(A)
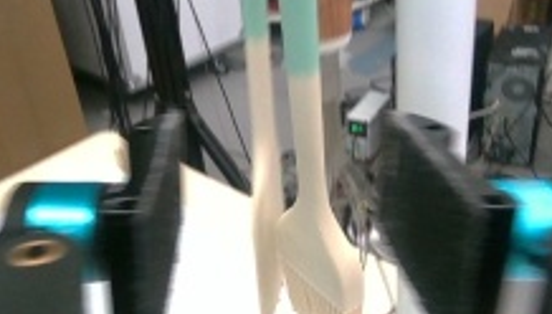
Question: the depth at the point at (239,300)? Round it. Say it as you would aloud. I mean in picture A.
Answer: forty-nine centimetres

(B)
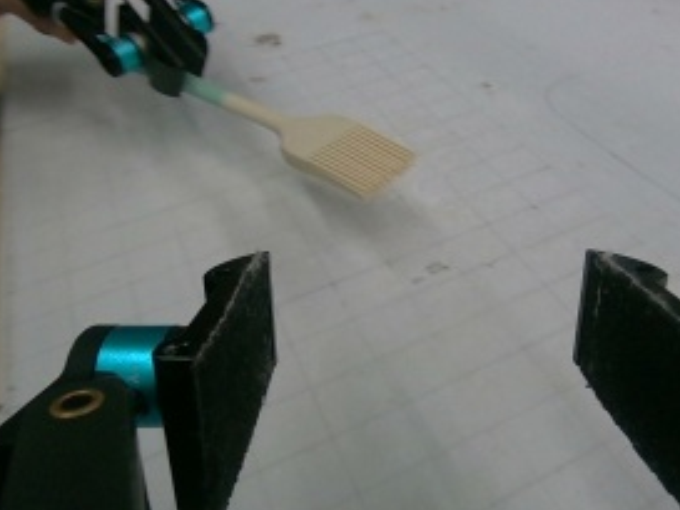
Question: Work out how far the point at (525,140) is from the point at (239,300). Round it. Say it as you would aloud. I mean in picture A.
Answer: one hundred forty-four centimetres

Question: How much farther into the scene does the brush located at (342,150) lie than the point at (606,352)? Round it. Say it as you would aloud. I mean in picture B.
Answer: eleven centimetres

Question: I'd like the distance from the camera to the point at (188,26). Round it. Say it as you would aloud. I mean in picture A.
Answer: two hundred forty centimetres

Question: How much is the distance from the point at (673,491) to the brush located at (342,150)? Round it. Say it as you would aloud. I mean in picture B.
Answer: sixteen centimetres

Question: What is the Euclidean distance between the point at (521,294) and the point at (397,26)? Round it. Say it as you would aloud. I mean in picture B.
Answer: twenty-five centimetres

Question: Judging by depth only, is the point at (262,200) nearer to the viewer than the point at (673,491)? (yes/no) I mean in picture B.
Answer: no

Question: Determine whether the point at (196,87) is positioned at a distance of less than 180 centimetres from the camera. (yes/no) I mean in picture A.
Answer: no

